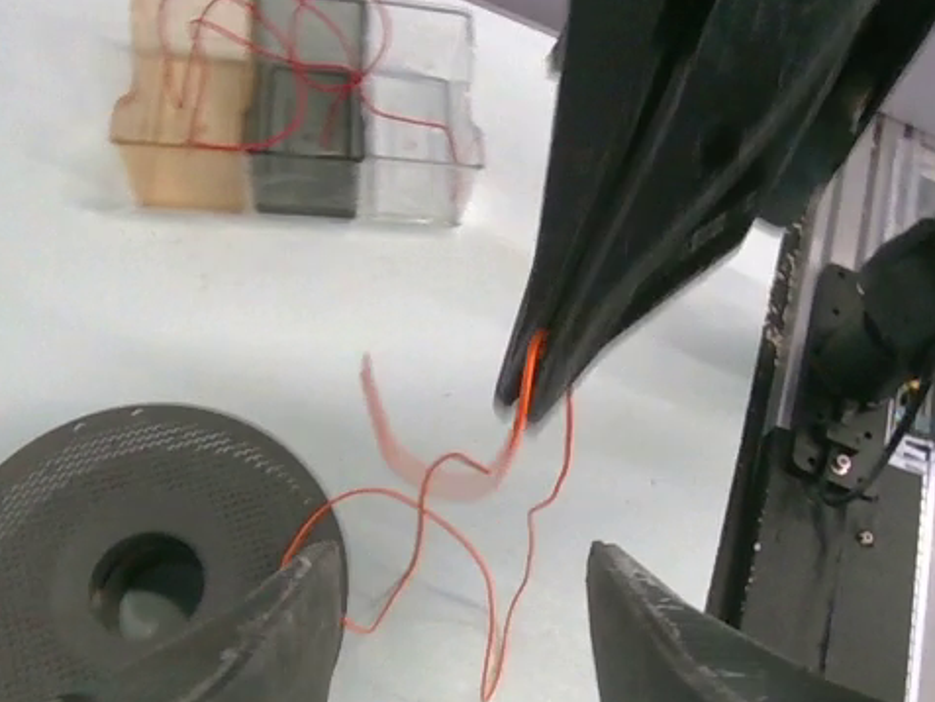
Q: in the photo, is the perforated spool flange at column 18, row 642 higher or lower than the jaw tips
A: Lower.
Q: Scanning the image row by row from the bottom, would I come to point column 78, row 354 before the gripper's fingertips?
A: No.
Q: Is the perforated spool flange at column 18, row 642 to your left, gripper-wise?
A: yes
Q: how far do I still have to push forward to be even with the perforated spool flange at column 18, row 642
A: Approx. 0.085 m.
